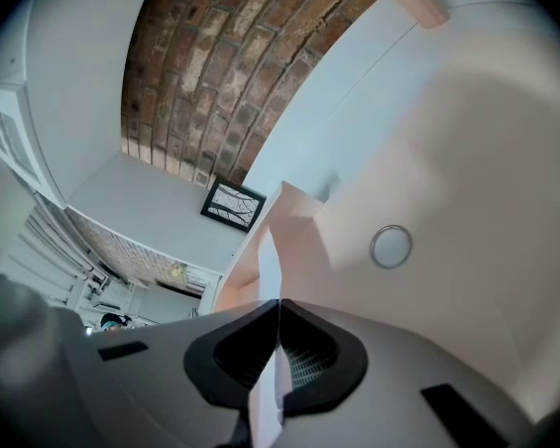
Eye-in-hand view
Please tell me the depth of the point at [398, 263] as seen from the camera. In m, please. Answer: About 0.074 m.
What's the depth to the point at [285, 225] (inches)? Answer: I'd say 6.4 in.
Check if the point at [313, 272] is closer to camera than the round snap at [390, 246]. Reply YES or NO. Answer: NO
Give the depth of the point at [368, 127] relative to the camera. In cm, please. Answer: Close to 14.3 cm.
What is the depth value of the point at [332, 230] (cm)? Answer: Depth: 13.7 cm.
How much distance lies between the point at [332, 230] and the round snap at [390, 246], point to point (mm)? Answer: Roughly 59 mm.
